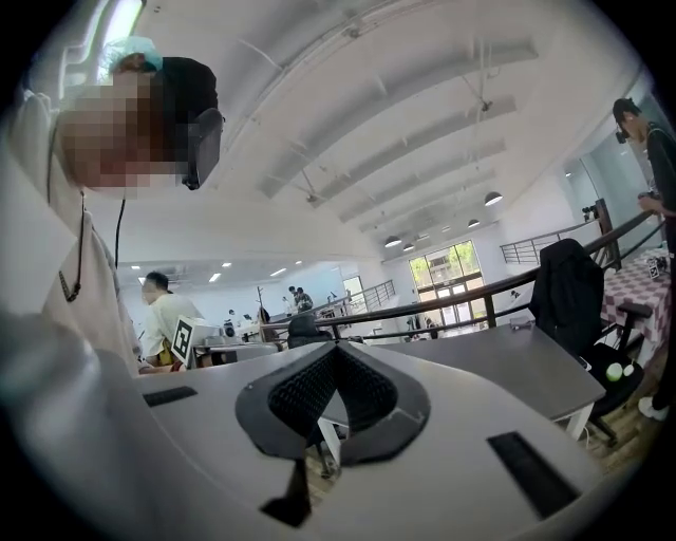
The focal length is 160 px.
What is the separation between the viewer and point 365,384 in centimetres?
8.4

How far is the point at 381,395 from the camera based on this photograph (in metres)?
0.072

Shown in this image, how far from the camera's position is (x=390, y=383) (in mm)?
71

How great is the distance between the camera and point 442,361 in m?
0.509

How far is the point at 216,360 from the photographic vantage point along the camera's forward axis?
0.565ft

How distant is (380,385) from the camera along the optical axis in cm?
7.5

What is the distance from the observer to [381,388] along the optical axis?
2.91 inches

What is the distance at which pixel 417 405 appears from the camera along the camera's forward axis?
0.057 m

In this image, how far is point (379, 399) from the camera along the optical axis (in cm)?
7.2
